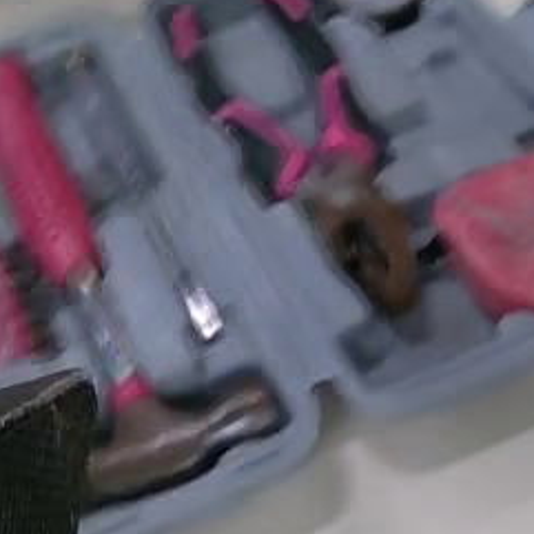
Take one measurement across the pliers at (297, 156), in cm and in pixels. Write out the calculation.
Real size ≈ 4.7 cm
Edge pixels: (252, 181), (368, 118)
Apparent size = sqrt((368 - 252)^2 + (181 - 118)^2) = 132 px
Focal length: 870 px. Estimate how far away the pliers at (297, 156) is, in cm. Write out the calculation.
Distance = focal length * real size / apparent size = 870 * 4.7 / 132 = 31.0 cm
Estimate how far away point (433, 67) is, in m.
0.319
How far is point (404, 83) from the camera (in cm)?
31.1
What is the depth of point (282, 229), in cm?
27.6
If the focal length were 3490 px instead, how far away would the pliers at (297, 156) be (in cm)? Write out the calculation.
Distance = focal length * real size / apparent size = 3490 * 4.7 / 132 = 124.3 cm
